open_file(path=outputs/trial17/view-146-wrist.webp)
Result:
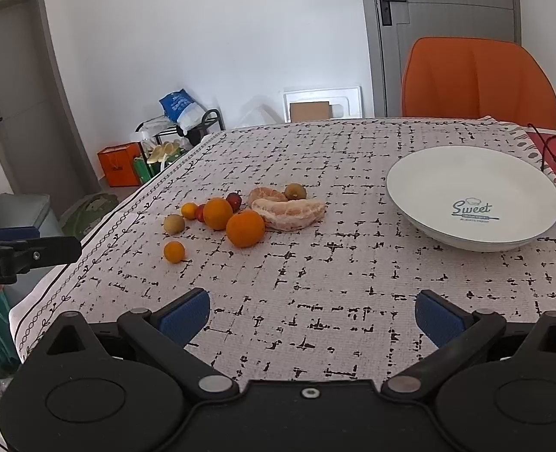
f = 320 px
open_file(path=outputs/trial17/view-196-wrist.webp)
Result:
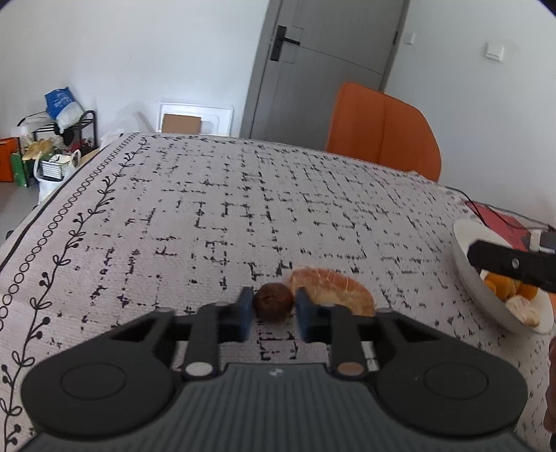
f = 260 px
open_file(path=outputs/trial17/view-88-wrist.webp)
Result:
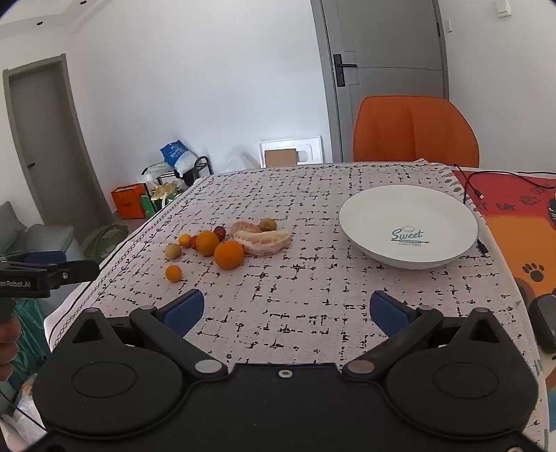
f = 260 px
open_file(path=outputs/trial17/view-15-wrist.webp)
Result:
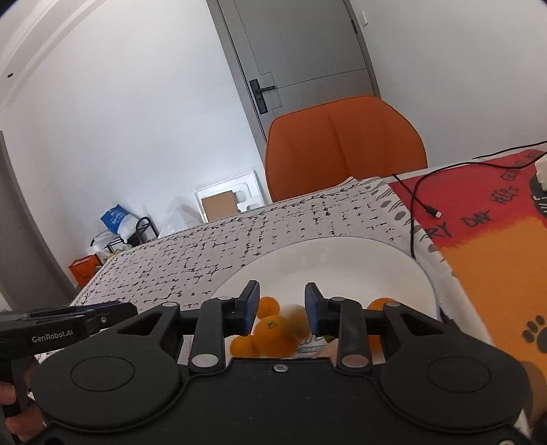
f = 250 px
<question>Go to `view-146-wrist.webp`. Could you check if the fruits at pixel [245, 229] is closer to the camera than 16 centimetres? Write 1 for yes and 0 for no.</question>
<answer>0</answer>
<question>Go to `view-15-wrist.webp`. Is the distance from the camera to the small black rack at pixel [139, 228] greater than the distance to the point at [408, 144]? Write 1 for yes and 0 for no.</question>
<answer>1</answer>
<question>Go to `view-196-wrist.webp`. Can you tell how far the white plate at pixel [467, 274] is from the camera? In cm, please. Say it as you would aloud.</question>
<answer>Twenty-one centimetres.</answer>
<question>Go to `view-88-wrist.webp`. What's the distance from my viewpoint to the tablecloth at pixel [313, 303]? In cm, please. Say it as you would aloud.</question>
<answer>Twenty-eight centimetres.</answer>
